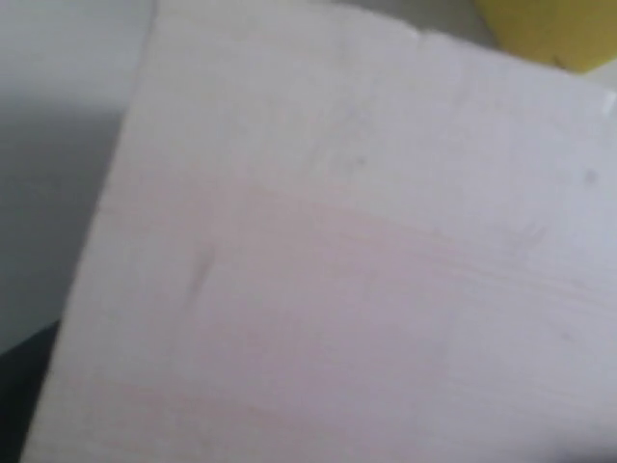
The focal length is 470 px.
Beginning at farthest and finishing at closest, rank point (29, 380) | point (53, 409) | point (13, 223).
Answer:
1. point (13, 223)
2. point (29, 380)
3. point (53, 409)

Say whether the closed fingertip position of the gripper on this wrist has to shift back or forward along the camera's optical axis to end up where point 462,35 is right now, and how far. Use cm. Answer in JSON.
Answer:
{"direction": "forward", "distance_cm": 2.6}

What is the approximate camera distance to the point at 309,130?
5.5cm

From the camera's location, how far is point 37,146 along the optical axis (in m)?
0.122

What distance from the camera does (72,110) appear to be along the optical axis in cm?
12.4

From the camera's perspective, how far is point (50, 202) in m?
0.122

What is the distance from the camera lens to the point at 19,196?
12.1 centimetres

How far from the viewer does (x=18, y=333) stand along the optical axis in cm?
11.9

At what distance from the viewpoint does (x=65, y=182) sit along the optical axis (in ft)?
0.403

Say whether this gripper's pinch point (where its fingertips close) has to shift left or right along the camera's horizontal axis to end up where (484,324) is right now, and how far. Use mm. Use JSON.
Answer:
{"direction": "right", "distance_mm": 19}

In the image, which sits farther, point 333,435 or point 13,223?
point 13,223

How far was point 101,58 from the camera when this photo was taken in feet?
0.415

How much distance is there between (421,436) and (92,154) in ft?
0.347

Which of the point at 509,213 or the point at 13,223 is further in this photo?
the point at 13,223

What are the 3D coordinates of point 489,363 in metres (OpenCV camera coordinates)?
(0.022, 0.018, 0.056)

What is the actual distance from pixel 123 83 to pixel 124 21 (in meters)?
0.017

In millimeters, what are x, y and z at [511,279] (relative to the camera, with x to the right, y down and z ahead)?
(24, 8, 57)

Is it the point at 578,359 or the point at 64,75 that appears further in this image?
the point at 64,75

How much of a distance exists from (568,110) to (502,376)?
33mm

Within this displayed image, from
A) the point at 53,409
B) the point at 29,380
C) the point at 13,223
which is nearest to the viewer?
the point at 53,409

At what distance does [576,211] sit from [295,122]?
1.40 inches

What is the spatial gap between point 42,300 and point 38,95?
0.052 m

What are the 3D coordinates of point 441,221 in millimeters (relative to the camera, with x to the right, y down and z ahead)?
(16, 1, 56)

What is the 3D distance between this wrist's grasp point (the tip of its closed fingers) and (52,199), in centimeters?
7.5

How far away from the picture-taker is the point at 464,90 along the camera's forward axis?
0.057 meters

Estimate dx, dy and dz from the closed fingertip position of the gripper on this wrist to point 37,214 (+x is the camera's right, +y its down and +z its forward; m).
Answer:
(-0.070, -0.031, 0.002)
